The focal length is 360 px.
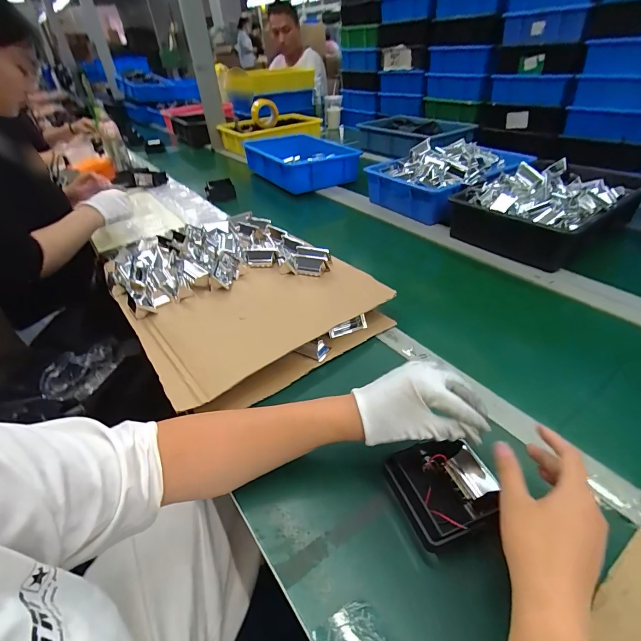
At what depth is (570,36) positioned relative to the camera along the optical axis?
1172 mm

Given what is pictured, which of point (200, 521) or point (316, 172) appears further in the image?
point (316, 172)

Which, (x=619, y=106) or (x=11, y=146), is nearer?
(x=11, y=146)

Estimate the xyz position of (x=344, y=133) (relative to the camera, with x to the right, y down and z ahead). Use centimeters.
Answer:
(13.0, -100.0, 196.4)

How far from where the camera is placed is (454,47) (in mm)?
1389

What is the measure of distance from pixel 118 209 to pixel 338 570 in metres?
0.929

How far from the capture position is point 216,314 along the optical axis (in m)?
0.626

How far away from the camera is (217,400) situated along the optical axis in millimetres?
436

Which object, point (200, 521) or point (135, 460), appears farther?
point (200, 521)

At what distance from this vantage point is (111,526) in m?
0.314

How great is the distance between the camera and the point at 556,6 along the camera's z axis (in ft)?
3.826

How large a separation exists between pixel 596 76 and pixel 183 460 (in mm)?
1522

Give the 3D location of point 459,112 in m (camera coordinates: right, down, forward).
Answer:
(0.564, -0.844, 1.483)

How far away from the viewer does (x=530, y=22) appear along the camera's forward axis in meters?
1.198

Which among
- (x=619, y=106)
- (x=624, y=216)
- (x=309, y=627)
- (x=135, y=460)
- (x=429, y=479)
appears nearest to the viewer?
(x=309, y=627)

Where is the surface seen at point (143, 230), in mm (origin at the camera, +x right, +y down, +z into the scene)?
(-497, -252, 1021)

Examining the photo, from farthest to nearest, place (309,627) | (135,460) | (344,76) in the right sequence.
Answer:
(344,76) → (135,460) → (309,627)

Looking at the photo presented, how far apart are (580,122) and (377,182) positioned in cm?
75.6

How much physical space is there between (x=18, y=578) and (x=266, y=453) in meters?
0.199

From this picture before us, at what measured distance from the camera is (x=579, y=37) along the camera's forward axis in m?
1.162

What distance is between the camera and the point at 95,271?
2.850 feet

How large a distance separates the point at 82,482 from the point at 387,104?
1873 millimetres

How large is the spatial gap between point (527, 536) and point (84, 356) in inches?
37.06
